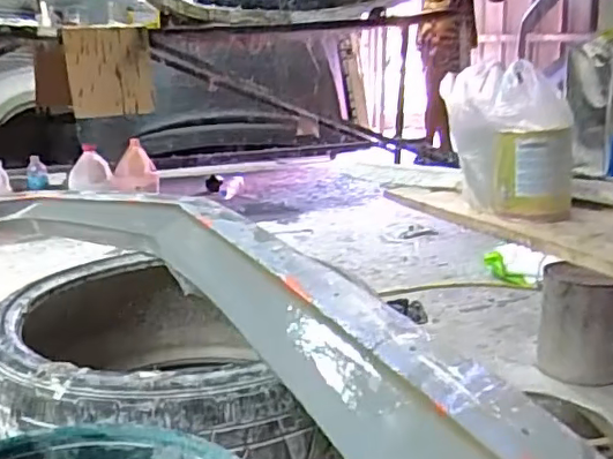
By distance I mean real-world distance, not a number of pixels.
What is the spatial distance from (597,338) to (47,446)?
43.74 inches

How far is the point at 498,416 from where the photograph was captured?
0.535 meters

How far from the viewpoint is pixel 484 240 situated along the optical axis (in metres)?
2.223

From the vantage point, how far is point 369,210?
2770 millimetres

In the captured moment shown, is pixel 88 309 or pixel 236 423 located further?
pixel 88 309

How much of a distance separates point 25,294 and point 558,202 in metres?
0.852

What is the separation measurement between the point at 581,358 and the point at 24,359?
3.399 feet

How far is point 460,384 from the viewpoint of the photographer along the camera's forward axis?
587mm

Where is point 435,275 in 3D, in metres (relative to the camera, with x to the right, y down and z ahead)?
(0.387, 0.137, 2.015)

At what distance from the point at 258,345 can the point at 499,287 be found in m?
1.334

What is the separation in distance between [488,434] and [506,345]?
113.5 cm

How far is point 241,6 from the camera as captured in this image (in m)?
2.772

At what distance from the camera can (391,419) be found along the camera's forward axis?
58.1 cm

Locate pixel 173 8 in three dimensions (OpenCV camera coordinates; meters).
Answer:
(-0.562, -0.936, 2.772)

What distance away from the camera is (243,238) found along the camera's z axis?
1.004 meters

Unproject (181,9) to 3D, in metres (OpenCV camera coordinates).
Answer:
(-0.517, -0.912, 2.717)

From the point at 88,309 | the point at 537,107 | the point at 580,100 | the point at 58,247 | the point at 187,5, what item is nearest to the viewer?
the point at 537,107

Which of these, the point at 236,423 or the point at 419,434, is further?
the point at 236,423

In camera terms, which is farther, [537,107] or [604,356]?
[604,356]

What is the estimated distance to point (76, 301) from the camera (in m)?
1.170

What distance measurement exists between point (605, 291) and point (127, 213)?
3.096 feet

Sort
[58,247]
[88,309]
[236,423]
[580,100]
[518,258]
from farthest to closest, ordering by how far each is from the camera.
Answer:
[58,247] → [518,258] → [580,100] → [88,309] → [236,423]

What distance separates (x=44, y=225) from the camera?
1.406 meters
